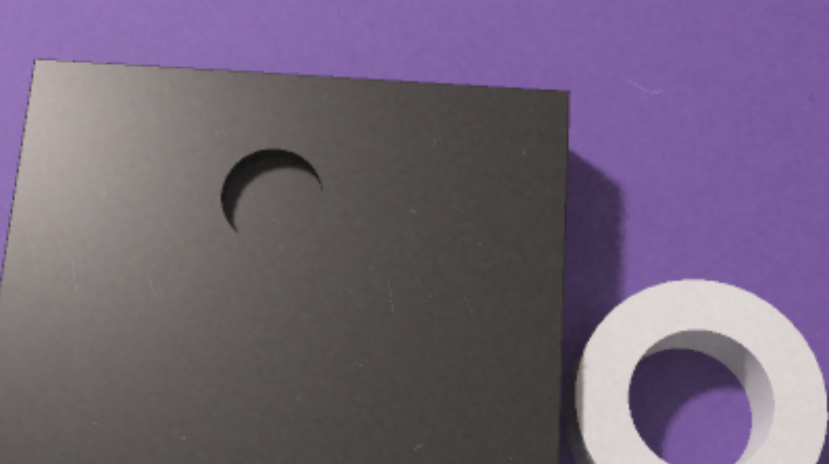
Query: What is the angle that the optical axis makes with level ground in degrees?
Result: 72
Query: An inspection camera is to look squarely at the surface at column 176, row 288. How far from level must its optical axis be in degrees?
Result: 90
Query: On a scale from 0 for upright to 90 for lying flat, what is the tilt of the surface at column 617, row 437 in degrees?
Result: 90
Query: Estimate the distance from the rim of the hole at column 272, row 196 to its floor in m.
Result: 0.006
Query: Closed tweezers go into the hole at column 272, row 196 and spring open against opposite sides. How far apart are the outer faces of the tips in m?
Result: 0.023
